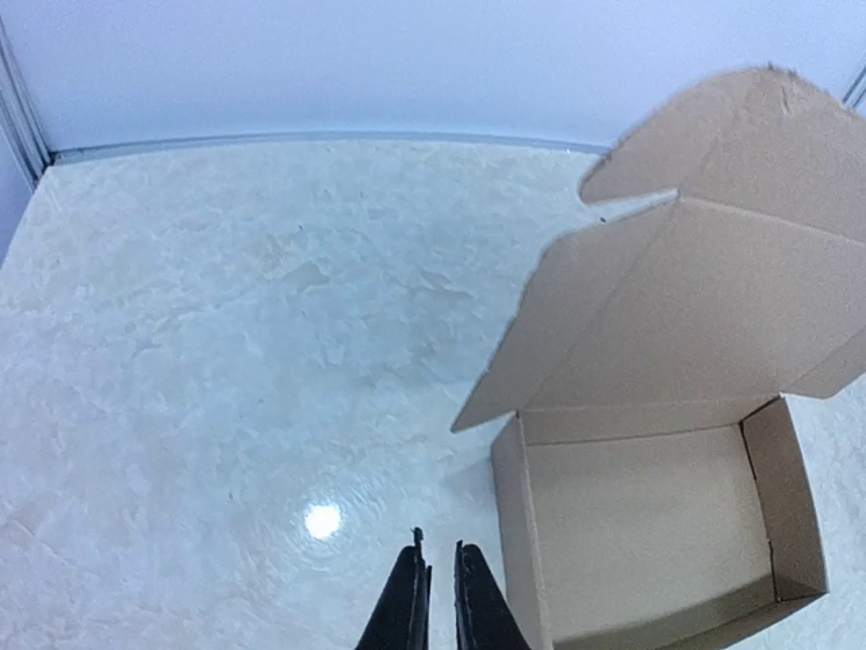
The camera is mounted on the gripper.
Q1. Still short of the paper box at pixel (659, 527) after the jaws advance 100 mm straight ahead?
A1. yes

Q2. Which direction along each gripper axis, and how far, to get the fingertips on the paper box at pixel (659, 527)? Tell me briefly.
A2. Shift 7.0 in right, 7.9 in down and 6.4 in forward.

